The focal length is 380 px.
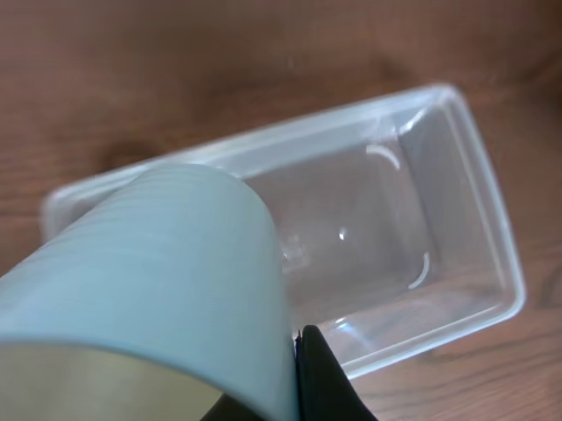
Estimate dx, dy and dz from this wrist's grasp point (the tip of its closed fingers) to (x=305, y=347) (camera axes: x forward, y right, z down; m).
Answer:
(-0.016, 0.005, -0.005)

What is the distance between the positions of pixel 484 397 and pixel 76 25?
53.6cm

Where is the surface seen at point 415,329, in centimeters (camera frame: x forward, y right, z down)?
(37.2, 13.2, 11.7)

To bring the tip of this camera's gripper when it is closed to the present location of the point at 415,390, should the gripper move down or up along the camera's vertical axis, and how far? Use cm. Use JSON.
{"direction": "down", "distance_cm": 14.3}

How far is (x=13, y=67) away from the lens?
1.138 ft

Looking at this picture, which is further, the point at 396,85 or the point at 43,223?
the point at 396,85

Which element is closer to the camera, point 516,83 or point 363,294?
point 363,294

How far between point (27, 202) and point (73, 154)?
0.192 ft

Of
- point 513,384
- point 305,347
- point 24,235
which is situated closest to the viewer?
point 305,347

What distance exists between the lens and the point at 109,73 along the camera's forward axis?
0.355 metres

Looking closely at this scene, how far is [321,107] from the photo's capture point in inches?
14.80

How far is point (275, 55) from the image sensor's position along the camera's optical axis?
0.373 meters

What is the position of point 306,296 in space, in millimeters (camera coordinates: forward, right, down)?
(363, 24, 82)

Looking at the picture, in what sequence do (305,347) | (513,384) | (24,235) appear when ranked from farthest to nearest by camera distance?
(513,384), (24,235), (305,347)

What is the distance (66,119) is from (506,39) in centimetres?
45.4

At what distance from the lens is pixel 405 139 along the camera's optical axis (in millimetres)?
383

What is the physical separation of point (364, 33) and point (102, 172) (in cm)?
29.1

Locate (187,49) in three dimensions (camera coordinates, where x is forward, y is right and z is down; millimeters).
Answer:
(364, -89, -154)

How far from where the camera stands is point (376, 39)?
0.386 meters

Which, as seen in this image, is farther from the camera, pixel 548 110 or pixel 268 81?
pixel 548 110

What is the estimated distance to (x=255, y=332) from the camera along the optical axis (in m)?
0.076

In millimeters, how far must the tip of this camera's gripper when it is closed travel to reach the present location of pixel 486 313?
245

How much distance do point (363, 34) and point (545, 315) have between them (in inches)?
13.63

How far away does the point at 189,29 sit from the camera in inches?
14.35

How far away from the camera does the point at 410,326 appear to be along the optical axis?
37.2cm

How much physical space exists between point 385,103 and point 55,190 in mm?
296

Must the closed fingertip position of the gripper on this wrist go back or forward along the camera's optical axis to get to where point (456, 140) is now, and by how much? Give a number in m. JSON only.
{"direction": "forward", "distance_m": 0.192}
